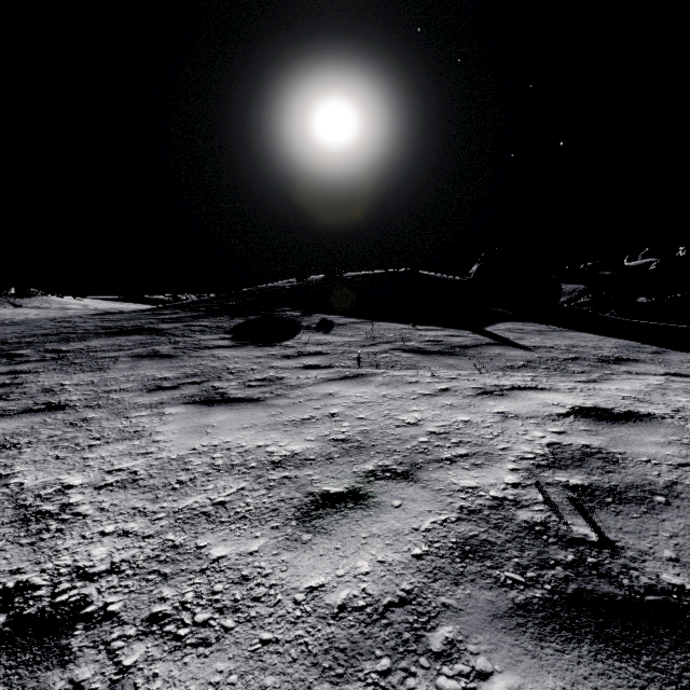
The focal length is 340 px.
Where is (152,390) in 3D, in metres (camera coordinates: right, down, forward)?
(-2.78, 0.66, 4.98)

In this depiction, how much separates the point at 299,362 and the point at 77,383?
3582 mm

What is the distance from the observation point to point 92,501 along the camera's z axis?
213cm

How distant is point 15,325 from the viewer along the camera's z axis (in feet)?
48.8

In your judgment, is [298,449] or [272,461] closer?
[272,461]

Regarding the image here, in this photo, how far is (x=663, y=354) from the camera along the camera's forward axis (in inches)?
276

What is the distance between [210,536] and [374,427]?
1533 mm

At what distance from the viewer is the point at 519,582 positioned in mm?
1308

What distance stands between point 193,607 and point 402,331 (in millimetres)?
8199

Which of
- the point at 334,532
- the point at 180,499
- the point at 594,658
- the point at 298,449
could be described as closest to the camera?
the point at 594,658

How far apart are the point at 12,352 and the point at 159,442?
338 inches

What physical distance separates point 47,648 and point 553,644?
66.4 inches

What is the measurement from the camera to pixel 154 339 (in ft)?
31.3

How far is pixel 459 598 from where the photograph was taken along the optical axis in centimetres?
125

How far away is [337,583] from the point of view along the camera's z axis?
4.40 feet

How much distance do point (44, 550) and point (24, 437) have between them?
259 centimetres

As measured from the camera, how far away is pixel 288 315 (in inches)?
494

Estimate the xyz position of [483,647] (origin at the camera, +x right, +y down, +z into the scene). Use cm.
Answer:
(44, 95, 109)

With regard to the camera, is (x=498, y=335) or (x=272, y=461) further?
(x=498, y=335)

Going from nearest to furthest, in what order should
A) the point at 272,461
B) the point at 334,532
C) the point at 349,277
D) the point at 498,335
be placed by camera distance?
the point at 334,532 → the point at 272,461 → the point at 498,335 → the point at 349,277

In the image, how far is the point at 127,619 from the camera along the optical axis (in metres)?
1.27

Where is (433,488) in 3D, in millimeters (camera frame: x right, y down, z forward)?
(495, 801, 1920)
